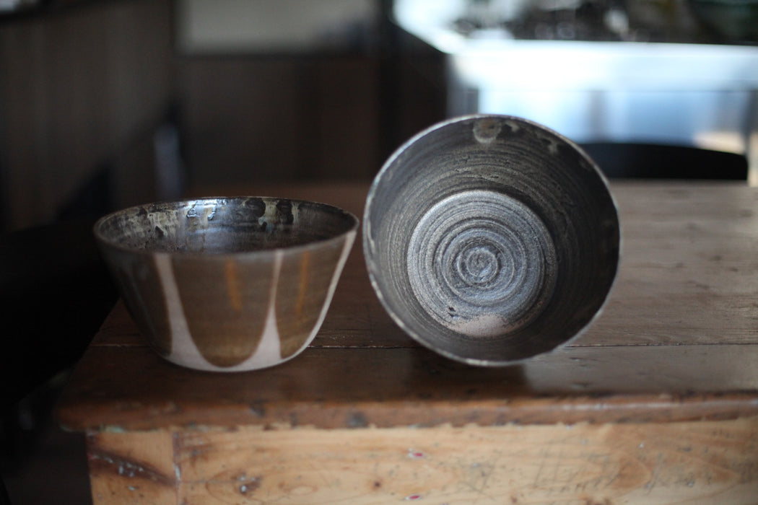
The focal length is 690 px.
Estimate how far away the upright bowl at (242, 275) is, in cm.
46.8
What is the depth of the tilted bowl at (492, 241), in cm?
57.0
